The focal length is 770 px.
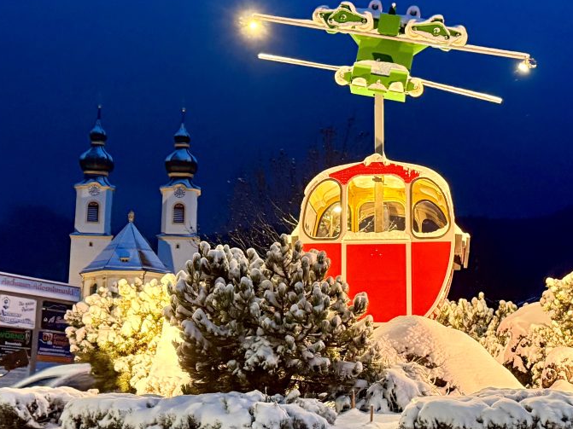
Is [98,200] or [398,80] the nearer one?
[398,80]

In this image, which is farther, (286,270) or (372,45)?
(372,45)

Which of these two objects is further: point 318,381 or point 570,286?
point 570,286

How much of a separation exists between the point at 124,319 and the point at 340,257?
4323mm

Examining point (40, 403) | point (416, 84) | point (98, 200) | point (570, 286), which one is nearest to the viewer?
point (40, 403)

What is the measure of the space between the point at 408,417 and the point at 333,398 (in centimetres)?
231

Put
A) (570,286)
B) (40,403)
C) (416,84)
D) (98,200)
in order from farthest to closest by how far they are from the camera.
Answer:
(98,200), (416,84), (570,286), (40,403)

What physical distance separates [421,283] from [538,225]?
151ft

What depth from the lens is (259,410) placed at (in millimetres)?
6264

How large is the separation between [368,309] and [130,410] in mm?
5632

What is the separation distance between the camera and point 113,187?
72.2m

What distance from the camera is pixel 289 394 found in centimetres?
737

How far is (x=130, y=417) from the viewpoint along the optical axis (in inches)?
265

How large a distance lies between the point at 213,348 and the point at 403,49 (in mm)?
7141

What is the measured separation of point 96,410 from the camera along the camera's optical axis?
22.8 feet

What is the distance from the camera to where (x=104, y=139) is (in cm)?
7400

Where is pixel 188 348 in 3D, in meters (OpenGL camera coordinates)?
(-1.01, -1.38, -8.09)

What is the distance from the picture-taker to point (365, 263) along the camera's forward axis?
1175cm

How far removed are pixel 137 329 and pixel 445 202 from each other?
5483 millimetres

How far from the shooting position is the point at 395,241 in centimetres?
1167

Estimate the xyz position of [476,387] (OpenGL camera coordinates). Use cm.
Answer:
(223, -204, -891)

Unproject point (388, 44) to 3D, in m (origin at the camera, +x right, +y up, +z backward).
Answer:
(1.76, 2.91, -13.08)

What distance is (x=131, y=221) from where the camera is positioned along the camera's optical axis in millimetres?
61062
